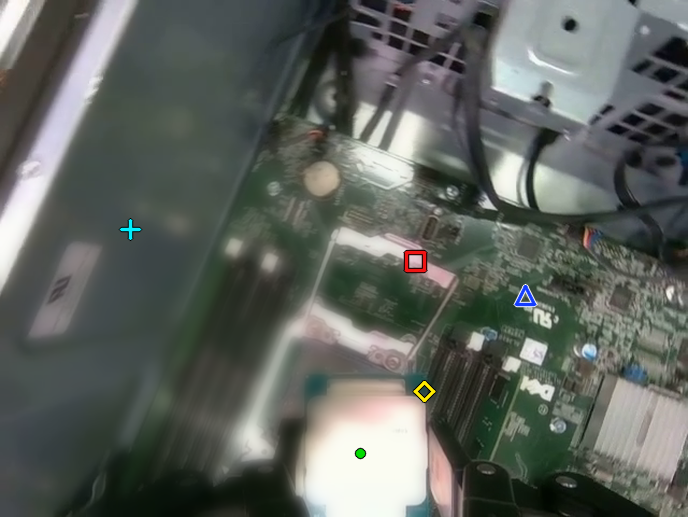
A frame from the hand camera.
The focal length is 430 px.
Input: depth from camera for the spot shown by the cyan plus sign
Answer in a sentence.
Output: From where the picture was taken, the spot shown by the cyan plus sign is about 15.1 cm away.
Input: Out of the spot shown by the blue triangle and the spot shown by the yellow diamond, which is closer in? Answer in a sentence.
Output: Measured from the camera, the closer of the spot shown by the blue triangle and the spot shown by the yellow diamond is the spot shown by the yellow diamond.
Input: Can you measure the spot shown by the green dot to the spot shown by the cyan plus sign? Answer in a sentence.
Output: The spot shown by the green dot and the spot shown by the cyan plus sign are 11.3 cm apart.
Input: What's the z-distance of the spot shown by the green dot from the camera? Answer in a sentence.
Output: From the viewpoint of this photo, the spot shown by the green dot is 14.8 cm away.
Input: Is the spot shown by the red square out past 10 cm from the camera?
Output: Yes.
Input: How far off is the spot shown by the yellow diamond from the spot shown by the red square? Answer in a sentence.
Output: The real-world distance between the spot shown by the red square and the spot shown by the yellow diamond is approximately 9.4 cm.
